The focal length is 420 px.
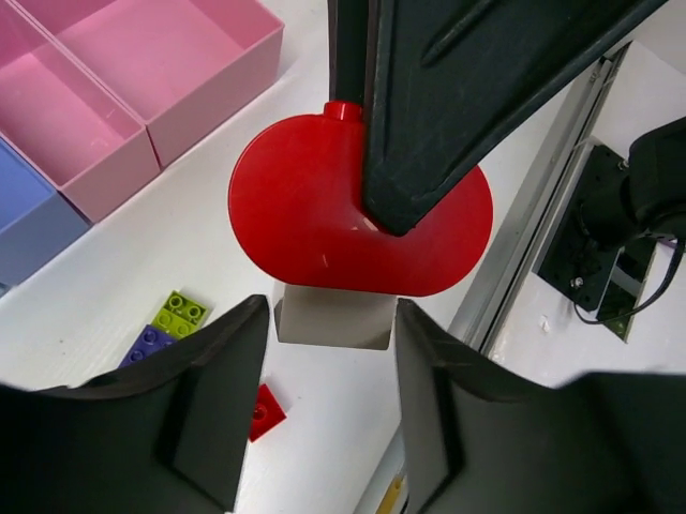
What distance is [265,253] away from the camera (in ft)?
0.32

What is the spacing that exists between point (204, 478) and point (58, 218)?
286 mm

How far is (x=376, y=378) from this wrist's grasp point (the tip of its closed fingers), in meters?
0.24

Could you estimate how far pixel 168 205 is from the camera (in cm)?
36.4

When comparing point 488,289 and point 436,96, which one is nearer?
point 436,96

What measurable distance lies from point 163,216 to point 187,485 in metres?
0.32

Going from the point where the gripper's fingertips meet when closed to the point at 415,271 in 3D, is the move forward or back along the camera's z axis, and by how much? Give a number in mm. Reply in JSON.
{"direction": "back", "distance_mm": 47}

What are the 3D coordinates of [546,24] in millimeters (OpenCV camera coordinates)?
(44, -51, 89)

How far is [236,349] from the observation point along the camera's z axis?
110 millimetres

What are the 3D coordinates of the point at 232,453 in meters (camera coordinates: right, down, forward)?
(-0.029, 0.050, 0.108)

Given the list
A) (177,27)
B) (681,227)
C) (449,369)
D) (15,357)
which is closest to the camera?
(449,369)

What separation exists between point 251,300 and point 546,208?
0.42 meters

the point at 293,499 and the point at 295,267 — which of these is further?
the point at 293,499

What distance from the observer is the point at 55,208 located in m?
0.29

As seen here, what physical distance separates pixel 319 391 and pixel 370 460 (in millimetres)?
71

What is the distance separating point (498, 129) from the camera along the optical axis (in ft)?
0.30

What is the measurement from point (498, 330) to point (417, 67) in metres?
0.36

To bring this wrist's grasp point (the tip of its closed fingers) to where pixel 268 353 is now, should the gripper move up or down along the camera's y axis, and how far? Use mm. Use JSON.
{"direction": "down", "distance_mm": 61}

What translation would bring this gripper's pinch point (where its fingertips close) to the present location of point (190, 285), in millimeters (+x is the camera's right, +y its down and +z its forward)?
(-121, 4, 201)

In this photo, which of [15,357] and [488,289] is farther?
[488,289]

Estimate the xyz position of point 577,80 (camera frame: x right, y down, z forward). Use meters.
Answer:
(0.298, -0.229, 0.530)

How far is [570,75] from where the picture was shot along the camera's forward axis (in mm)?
87

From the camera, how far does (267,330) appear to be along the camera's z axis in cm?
15.1

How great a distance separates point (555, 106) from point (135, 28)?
471 millimetres

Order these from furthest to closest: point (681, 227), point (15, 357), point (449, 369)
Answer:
point (681, 227), point (15, 357), point (449, 369)

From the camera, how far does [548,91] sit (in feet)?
0.29

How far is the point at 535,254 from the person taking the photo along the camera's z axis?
433mm
